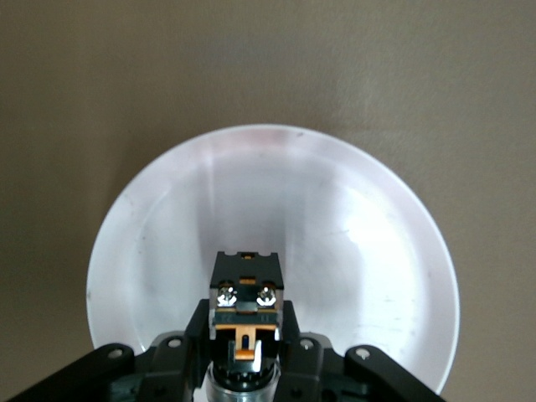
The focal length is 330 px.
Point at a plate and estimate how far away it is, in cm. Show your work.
Location: (291, 192)
Edges: (102, 225), (454, 271)
Size in the image = sqrt((454 - 102)^2 + (271 - 225)^2) = 355 px
True size: about 17.4 cm
Depth = focal length * true size / size in the image = 330 * 17.4 / 355 = 16.2 cm
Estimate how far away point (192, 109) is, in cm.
17.2
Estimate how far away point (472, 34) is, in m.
0.15
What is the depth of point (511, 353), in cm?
17.0
